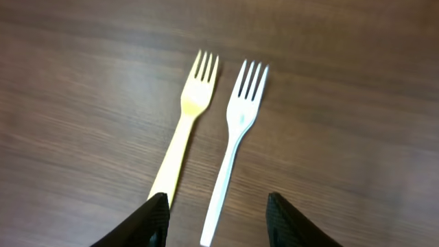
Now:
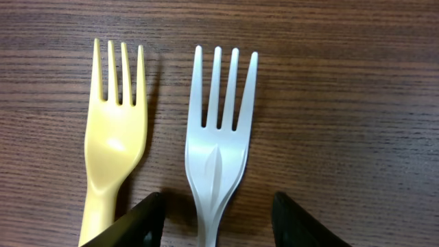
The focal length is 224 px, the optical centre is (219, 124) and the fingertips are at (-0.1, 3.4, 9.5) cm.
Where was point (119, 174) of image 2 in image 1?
[196, 112]
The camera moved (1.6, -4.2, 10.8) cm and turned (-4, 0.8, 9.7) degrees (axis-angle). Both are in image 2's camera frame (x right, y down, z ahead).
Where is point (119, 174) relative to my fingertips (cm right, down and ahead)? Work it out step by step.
Same point in image 1: (196, 112)
Lens distortion: small
With the camera's turn undone = (196, 112) rotated by (4, -0.8, -9.7) degrees = (190, 101)
Shift in y = 101 − 174 = -73 px
Pixels from centre = 101 − 124 = -23 px
Depth = (focal length × move down − pixels from centre × move ahead) / shift = (224 × (-4.2) − (-23) × 10.8) / (-73) = (-940.8 − (-248.4)) / (-73) = -692.4 / (-73) = 9.5 cm
Right of the camera = (x − centre x) × depth / focal length = (119 − 219) × 9.5 / 224 = -4.2 cm
Down from the camera = (y − centre y) × depth / focal length = (174 − 124) × 9.5 / 224 = 2.1 cm
From the fingertips = (right, down, depth) − fingertips = (-4.2, 2.1, 9.5) − (-0.1, 3.4, 9.5) = (-4.1, -1.3, 0.0) cm
Is that point where the fingertips would close? maybe
